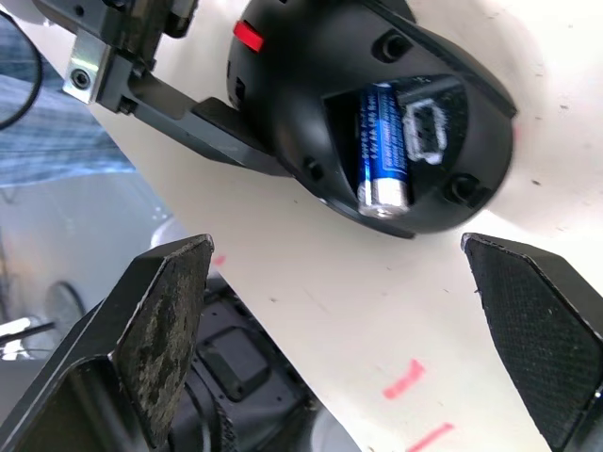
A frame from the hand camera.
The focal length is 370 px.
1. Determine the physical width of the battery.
0.013 meters
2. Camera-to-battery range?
0.111 meters
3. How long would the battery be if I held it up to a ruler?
0.041 meters
